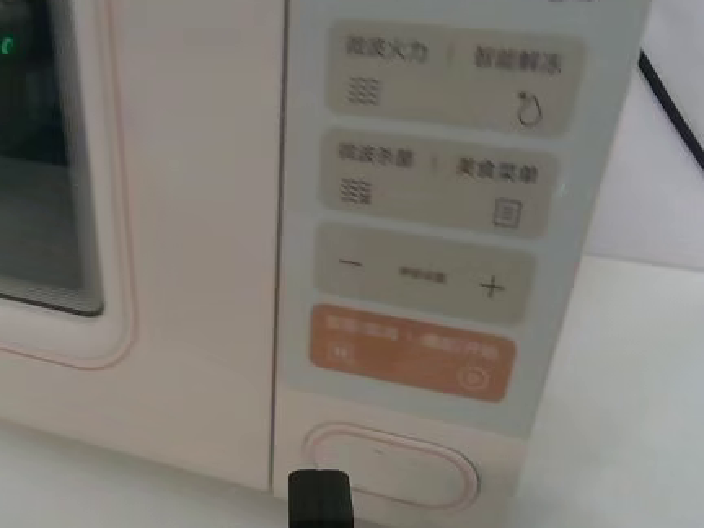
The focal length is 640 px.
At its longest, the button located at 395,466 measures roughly 2.2 in.
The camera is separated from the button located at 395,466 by 8.3 in.
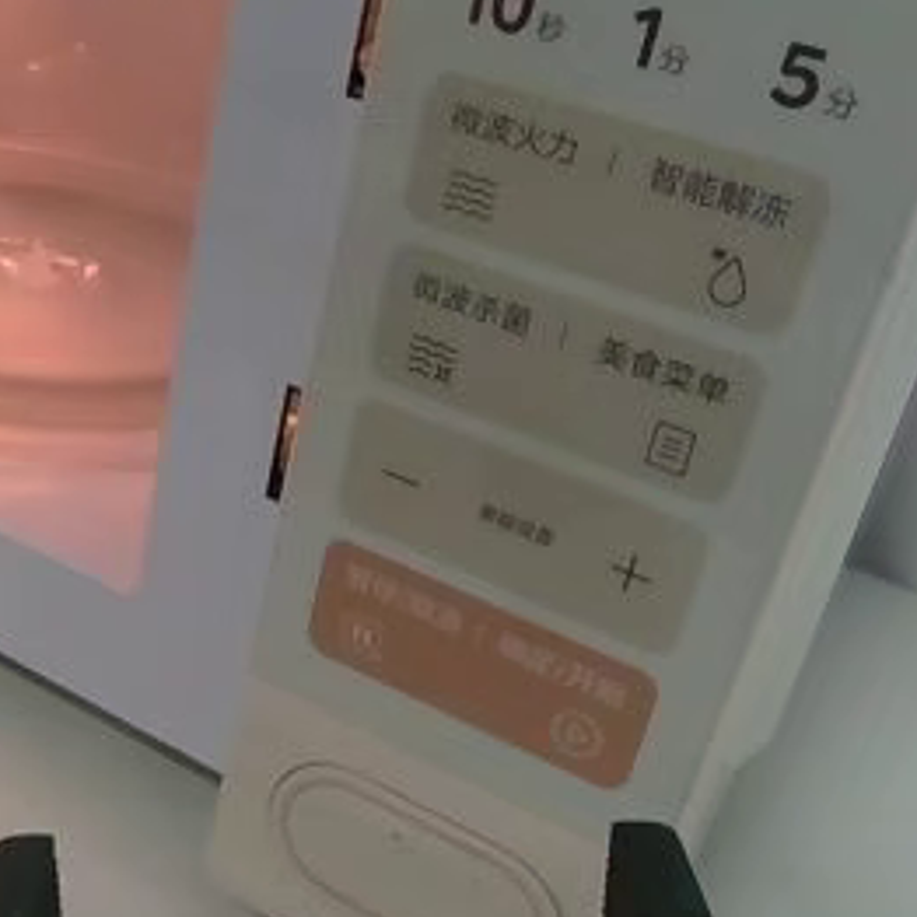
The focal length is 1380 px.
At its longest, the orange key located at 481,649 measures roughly 2.3 in.
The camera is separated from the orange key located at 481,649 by 8.9 in.
